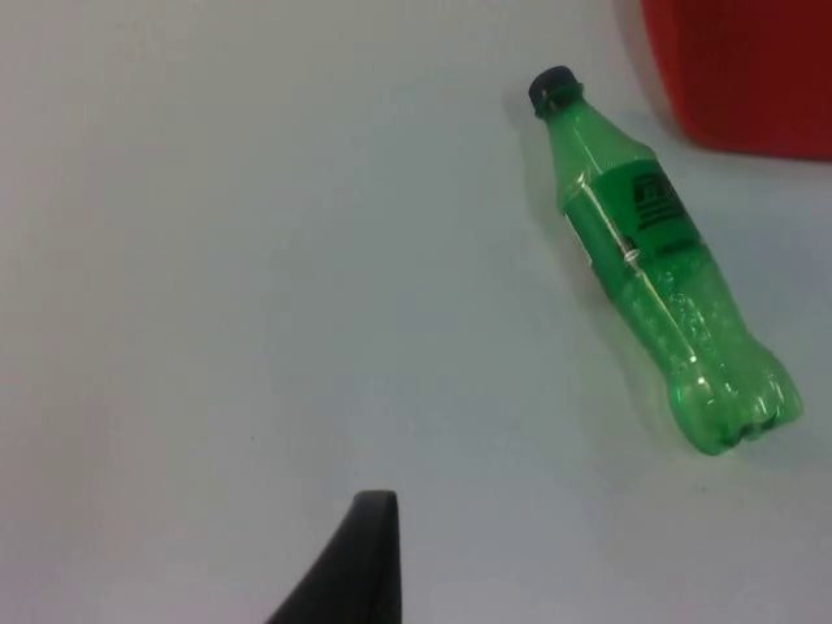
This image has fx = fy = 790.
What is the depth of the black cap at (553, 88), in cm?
45.1
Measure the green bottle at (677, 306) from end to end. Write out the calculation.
Actual size ≈ 23.9 cm
Endpoints: (539, 76), (755, 436)
Size in the image = √((755 − 539)² + (436 − 76)²) = 420 px
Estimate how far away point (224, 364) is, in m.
0.429
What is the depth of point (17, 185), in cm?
45.6
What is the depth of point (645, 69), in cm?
54.1
